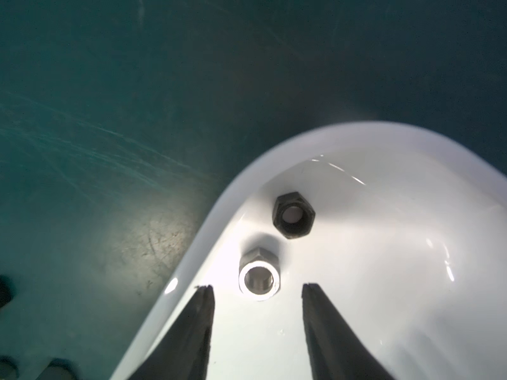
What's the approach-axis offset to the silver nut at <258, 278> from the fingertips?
1in
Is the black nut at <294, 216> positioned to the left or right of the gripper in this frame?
Right
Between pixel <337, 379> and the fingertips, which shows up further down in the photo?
Pixel <337, 379>
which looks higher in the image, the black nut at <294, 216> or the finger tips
The black nut at <294, 216>
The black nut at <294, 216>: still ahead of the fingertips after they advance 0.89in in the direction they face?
Yes
